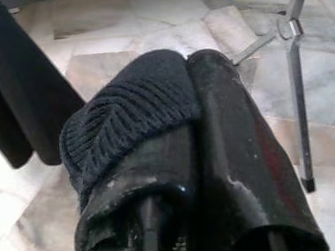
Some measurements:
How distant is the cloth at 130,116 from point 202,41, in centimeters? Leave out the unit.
117.8
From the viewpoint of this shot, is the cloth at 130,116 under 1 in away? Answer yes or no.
No
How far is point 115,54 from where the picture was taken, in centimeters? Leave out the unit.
121.4
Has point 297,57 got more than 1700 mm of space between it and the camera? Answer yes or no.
No
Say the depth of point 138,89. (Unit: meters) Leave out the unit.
0.065
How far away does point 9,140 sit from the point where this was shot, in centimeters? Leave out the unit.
75.6
